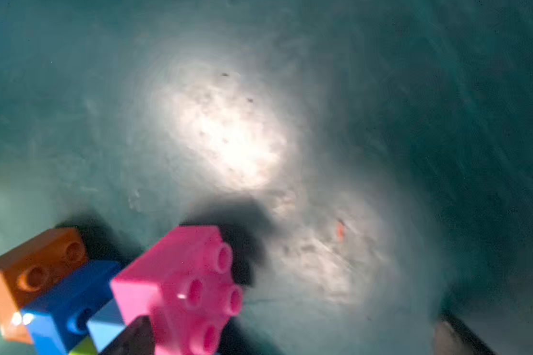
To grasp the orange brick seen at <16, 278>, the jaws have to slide left.
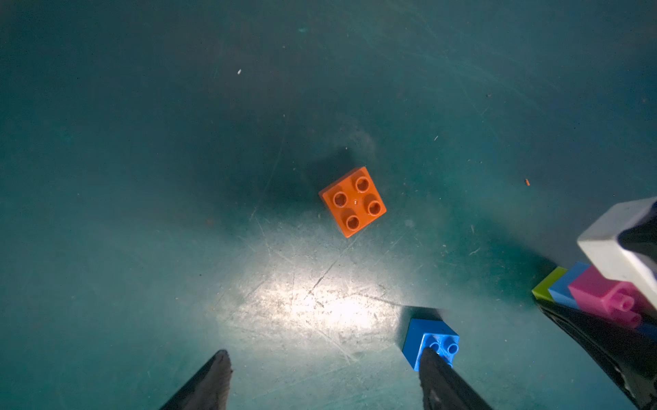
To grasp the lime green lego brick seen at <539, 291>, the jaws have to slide right.
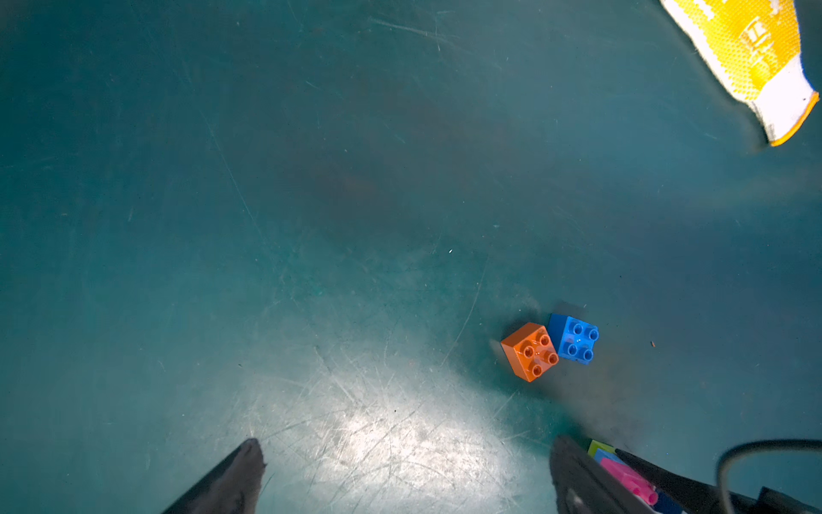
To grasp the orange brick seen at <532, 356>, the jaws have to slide right.
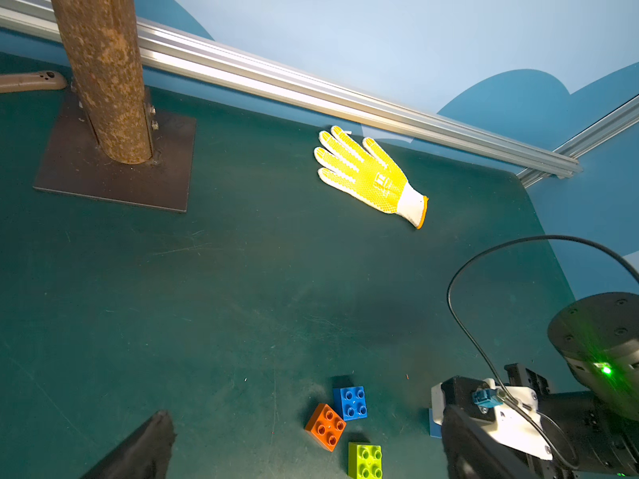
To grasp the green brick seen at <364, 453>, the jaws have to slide right.
